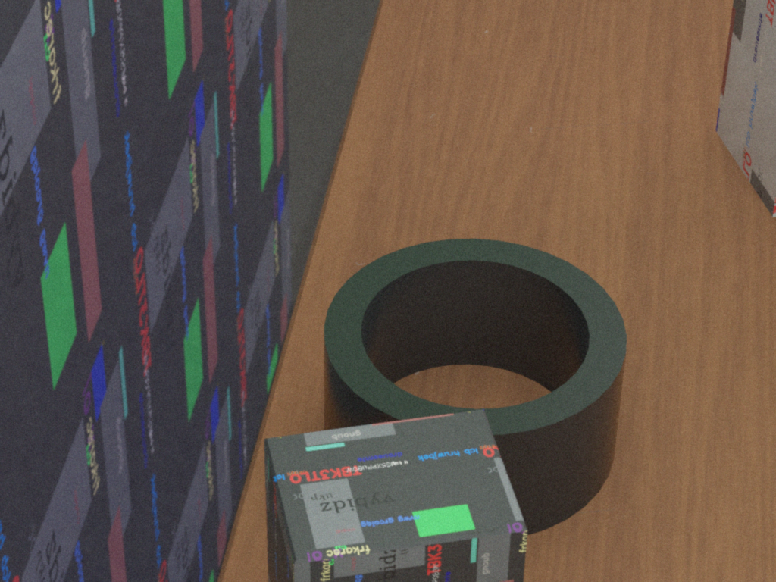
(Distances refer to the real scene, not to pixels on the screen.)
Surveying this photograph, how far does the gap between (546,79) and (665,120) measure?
56mm

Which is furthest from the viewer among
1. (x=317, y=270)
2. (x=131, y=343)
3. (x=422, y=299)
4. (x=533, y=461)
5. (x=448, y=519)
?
(x=131, y=343)

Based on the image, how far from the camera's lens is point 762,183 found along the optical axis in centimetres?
84.4

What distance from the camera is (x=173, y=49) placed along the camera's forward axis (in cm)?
153.3

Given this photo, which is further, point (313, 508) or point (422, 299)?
point (422, 299)

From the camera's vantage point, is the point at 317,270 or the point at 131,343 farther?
the point at 131,343

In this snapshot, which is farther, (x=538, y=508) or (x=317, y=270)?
(x=317, y=270)

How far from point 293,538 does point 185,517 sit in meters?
1.185

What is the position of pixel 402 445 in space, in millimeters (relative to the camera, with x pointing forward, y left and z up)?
(624, -4, -45)

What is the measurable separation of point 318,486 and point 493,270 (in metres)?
0.156

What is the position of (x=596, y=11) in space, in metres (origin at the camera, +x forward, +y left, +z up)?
(0.957, -0.093, 0.125)

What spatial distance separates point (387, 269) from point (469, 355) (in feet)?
0.174

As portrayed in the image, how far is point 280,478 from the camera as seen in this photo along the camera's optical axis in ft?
2.009

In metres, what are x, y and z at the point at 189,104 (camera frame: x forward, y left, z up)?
(1.609, 0.150, 0.140)

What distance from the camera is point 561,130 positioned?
88.5 centimetres

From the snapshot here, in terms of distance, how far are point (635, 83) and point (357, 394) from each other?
28.2cm

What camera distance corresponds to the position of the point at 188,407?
1729 mm

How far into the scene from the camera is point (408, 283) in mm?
737

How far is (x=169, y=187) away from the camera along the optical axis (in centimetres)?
156.8

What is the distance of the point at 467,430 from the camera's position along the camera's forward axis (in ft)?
2.064

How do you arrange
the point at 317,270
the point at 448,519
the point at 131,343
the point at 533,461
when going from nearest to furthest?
the point at 448,519 < the point at 533,461 < the point at 317,270 < the point at 131,343

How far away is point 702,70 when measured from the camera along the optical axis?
3.021 feet

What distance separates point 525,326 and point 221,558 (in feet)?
4.106
